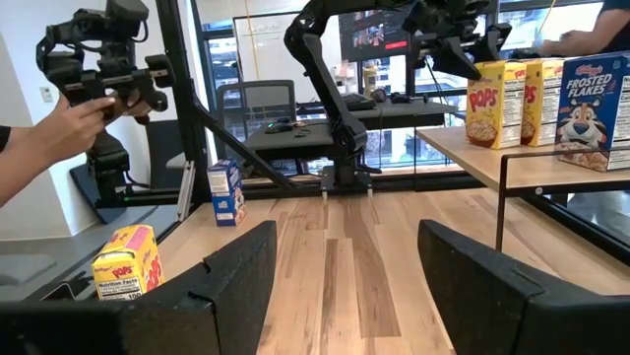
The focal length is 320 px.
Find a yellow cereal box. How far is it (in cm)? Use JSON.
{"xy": [128, 271], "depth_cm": 30.8}
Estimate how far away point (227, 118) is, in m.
2.009
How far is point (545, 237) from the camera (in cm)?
51.4
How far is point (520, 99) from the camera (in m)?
0.460
